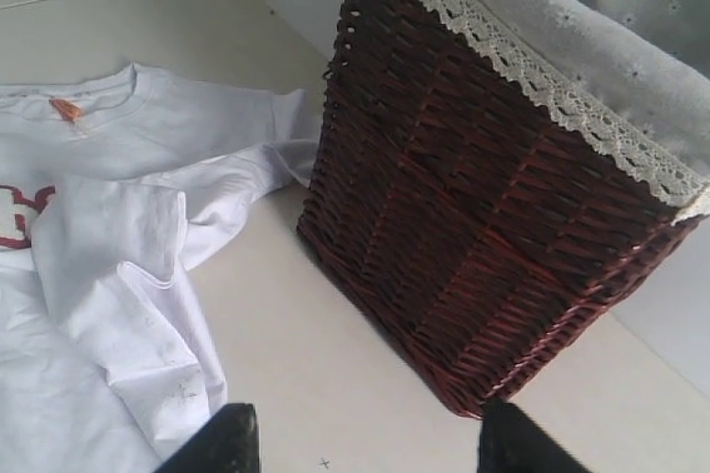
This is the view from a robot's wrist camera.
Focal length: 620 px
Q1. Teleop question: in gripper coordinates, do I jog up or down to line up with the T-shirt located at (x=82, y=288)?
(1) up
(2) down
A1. 2

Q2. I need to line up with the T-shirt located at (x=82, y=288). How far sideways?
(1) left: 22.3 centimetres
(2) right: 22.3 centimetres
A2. 1

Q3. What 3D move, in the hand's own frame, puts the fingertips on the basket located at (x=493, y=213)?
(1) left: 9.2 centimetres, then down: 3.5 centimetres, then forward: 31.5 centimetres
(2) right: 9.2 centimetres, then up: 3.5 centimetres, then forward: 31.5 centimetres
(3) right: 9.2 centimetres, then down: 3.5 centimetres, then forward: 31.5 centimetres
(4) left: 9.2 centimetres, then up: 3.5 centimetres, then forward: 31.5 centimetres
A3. 3

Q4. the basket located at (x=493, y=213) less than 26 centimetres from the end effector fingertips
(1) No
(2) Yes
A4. 1

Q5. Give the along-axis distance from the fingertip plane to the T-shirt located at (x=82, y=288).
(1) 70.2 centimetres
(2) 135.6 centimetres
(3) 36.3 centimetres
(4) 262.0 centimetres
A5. 3

